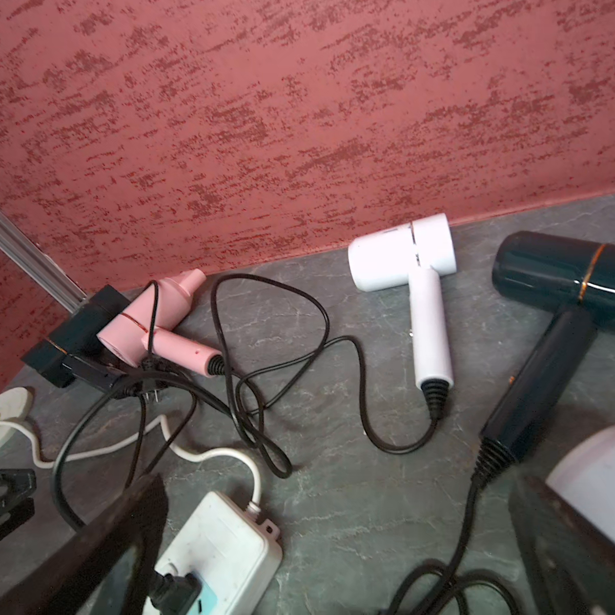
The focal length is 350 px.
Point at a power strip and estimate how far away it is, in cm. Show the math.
Pixel: (222, 547)
Edges: (177, 535), (265, 590)
Size in pixels = √((265 − 177)² + (590 − 535)²) = 104 px
Physical size ≈ 8.2 cm
Depth = focal length × physical size ÷ size in pixels = 350 × 8.2 ÷ 104 = 27.6 cm
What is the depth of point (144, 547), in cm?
8.7
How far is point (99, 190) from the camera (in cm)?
57.5
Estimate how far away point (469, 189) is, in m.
0.471
